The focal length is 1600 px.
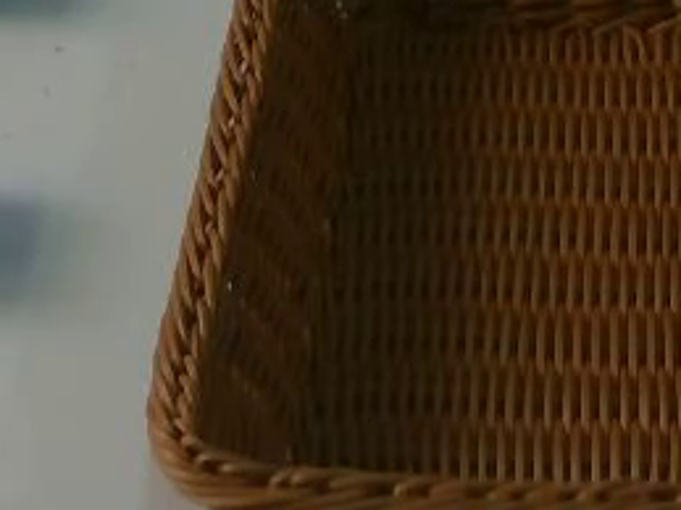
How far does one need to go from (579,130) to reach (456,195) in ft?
0.179

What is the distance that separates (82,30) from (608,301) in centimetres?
24.9

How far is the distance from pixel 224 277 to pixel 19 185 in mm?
155

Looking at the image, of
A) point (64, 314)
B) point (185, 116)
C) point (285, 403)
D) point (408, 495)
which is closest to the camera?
point (408, 495)

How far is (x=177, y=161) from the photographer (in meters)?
0.582

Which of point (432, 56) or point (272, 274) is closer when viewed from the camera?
point (272, 274)

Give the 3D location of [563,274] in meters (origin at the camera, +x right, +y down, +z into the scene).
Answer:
(0.073, 0.006, 0.524)

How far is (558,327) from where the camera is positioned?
1.665ft

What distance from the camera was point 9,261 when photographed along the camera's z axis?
55.1 centimetres

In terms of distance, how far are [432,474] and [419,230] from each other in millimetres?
103

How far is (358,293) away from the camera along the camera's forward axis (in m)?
0.525

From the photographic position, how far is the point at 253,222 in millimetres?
480

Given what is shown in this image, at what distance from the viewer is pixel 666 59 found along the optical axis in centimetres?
59.7

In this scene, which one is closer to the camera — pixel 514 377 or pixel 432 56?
pixel 514 377

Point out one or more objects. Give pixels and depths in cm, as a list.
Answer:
- basket (219, 316): 44.5 cm

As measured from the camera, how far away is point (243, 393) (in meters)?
0.452

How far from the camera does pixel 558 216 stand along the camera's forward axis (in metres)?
0.543

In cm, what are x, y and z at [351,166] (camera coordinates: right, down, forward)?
(0.4, -3.1, 56.8)
